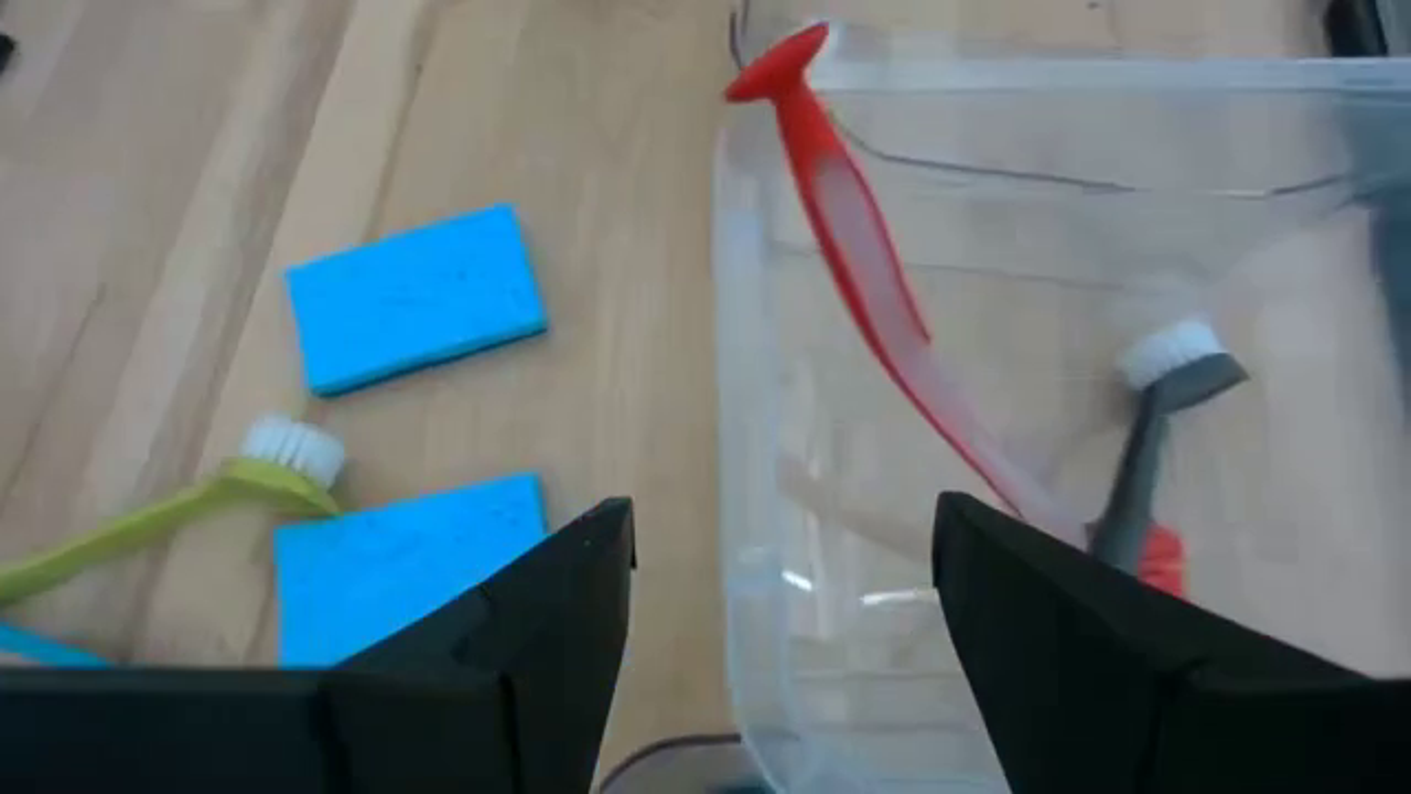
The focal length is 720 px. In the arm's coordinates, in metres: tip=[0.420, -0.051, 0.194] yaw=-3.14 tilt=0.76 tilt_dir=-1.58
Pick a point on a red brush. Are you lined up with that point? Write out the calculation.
Red brush: pixel (849, 221)
Where the gripper would land, going straight down: (728, 634)
Offset right in the picture ≈ 0.027 m
Offset up in the picture ≈ 0.093 m
Picture right, in the arm's axes = (cos(yaw), sin(yaw)) = (cos(-3.14), sin(-3.14)) = (-1.000, -0.002)
Picture up, in the arm's axes = (-sin(yaw), cos(yaw)) = (0.002, -1.000)
Move = offset right × picture right + offset up × picture up = 0.027 × (-1.000, -0.002) + 0.093 × (0.002, -1.000) = (-0.027, -0.093) m
Target = tip + move = (0.420, -0.051) + (-0.027, -0.093) = (0.393, -0.144) m
Distance to move = √((-0.027)² + (-0.093)²) = 0.097 m
Lined up (within 0.02 m)? 0.097 ≥ 0.02, so no
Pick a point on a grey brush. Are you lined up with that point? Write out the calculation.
Grey brush: pixel (1143, 451)
Where the gripper would land, going straight down: (728, 634)
Offset right in the picture ≈ 0.171 m
Offset up in the picture ≈ 0.072 m
Picture right, in the arm's axes = (cos(yaw), sin(yaw)) = (cos(-3.14), sin(-3.14)) = (-1.000, -0.002)
Picture up, in the arm's axes = (-sin(yaw), cos(yaw)) = (0.002, -1.000)
Move = offset right × picture right + offset up × picture up = 0.171 × (-1.000, -0.002) + 0.072 × (0.002, -1.000) = (-0.171, -0.072) m
Target = tip + move = (0.420, -0.051) + (-0.171, -0.072) = (0.249, -0.123) m
Distance to move = √((-0.171)² + (-0.072)²) = 0.186 m
Lined up (within 0.02 m)? 0.186 ≥ 0.02, so no
